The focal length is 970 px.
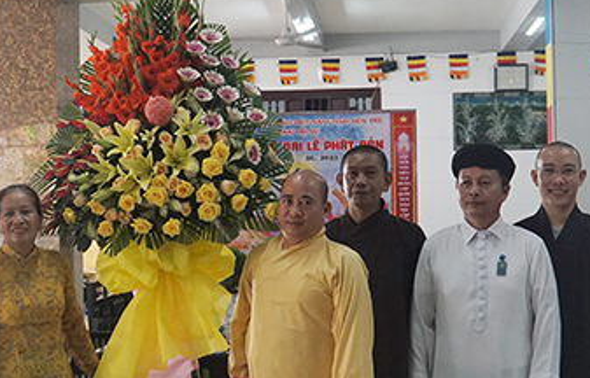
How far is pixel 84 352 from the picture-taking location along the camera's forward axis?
349 cm

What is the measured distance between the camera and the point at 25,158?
9521mm

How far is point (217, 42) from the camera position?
140 inches

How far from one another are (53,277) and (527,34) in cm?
1087

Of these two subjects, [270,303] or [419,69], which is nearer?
[270,303]

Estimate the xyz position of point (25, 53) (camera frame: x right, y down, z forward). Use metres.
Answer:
(-2.74, -1.38, 9.73)

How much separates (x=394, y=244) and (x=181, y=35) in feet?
3.61

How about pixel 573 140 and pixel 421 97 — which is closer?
pixel 573 140

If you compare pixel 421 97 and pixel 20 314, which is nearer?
pixel 20 314

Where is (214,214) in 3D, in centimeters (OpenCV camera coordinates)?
(-27, 9, 323)

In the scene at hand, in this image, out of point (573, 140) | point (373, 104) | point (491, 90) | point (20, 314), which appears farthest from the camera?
point (491, 90)

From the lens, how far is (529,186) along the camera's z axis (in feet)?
46.5

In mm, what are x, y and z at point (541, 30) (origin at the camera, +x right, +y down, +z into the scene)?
(3159, -2025, 13226)

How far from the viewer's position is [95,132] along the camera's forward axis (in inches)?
131

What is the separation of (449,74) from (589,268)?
11.2 metres

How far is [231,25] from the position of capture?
1293cm

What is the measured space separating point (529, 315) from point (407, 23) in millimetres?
10462

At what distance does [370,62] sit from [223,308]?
1151 cm

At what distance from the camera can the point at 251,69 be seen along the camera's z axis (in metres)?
3.65

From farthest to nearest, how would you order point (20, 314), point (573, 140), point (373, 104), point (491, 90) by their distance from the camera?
point (491, 90) → point (573, 140) → point (373, 104) → point (20, 314)

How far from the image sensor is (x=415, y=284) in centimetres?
364

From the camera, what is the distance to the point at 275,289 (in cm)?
332

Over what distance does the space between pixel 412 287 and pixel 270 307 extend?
0.65m
